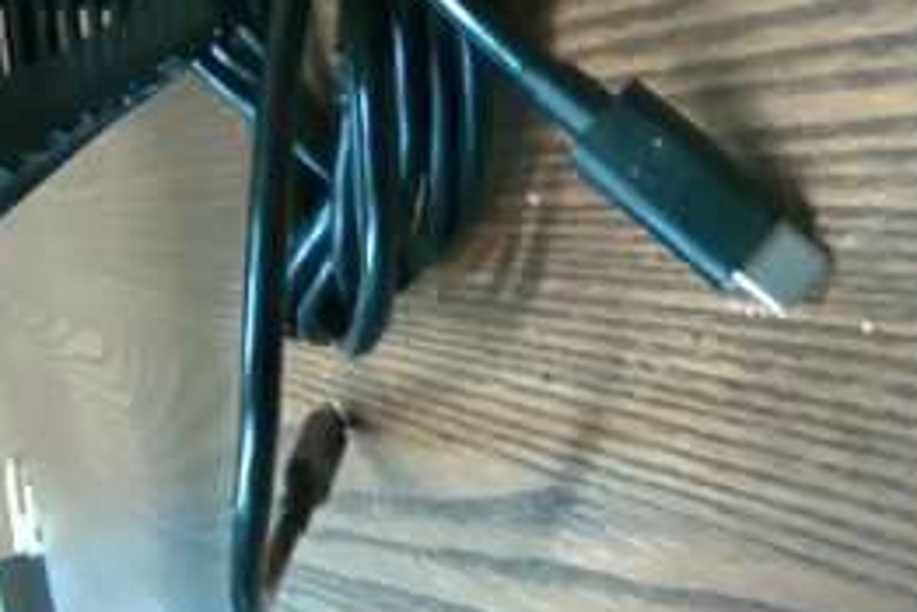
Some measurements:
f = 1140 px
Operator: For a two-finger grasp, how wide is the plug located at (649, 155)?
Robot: Approximately 0.011 m
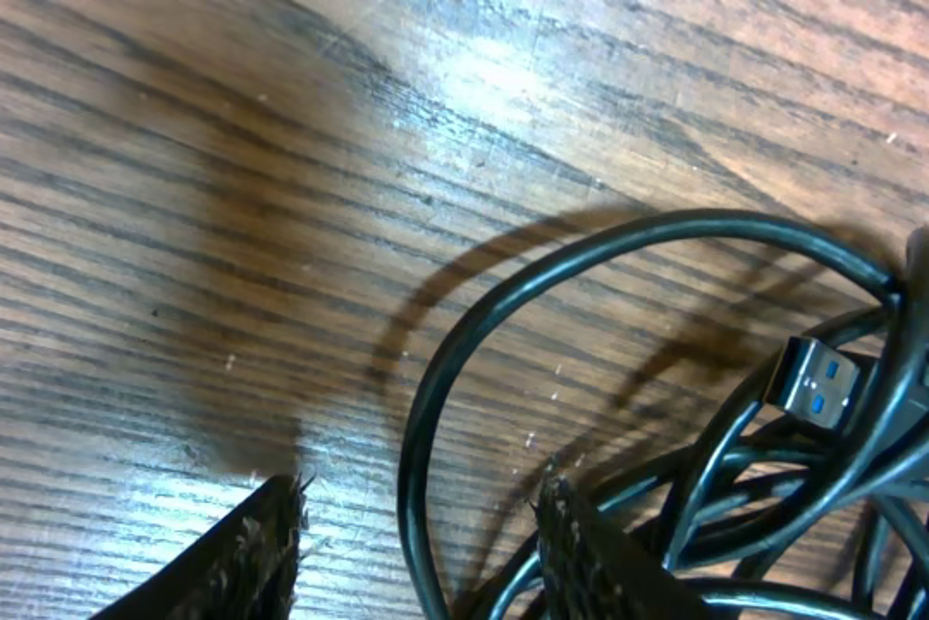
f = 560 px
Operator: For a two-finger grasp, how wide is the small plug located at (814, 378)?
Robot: Approximately 0.013 m
